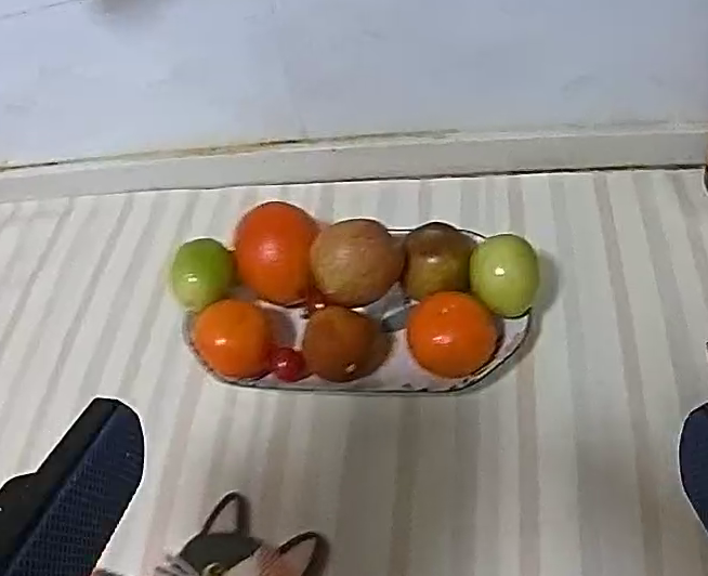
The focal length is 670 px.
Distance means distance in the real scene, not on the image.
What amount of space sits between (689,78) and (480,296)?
0.290 m

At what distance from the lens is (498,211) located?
600 millimetres

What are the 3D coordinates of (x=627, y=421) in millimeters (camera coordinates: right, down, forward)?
(195, 100, 450)

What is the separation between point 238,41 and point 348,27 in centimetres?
10.0

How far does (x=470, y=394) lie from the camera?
0.491 metres

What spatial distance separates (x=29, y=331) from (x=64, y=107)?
0.233 m

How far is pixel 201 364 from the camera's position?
551 millimetres

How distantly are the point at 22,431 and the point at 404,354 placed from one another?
34.2 cm

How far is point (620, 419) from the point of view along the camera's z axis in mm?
452

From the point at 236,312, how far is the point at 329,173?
0.213m

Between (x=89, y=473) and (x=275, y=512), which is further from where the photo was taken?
(x=275, y=512)

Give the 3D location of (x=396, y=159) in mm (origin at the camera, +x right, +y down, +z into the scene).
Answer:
(41, -123, 634)

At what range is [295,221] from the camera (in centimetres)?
52.9

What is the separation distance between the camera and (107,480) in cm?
10.5

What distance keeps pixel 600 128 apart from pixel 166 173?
0.443 meters

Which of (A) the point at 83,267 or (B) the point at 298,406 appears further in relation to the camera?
(A) the point at 83,267

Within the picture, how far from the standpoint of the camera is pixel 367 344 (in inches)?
19.10

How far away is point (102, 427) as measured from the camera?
0.346 feet

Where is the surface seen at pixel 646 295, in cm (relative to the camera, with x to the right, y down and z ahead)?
(23.9, 0.9, 51.4)

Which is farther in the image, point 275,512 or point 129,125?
point 129,125

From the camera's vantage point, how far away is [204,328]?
0.499 m

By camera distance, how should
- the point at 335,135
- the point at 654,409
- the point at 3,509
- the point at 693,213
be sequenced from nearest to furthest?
1. the point at 3,509
2. the point at 654,409
3. the point at 693,213
4. the point at 335,135

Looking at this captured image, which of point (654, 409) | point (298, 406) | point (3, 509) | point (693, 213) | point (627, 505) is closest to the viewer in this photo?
point (3, 509)
